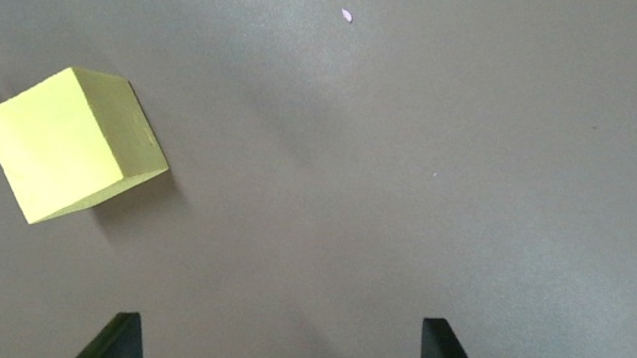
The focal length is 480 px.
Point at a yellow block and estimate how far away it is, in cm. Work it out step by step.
Location: (69, 142)
Edge pixels: (3, 174), (141, 108)
Apparent size = sqrt((141 - 3)**2 + (174 - 108)**2) = 153 px
True size ~ 8.2 cm
Distance = focal length * true size / apparent size = 480 * 8.2 / 153 = 25.7 cm
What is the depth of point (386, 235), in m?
0.288
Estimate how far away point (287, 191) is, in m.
0.292
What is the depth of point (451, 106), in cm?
27.9
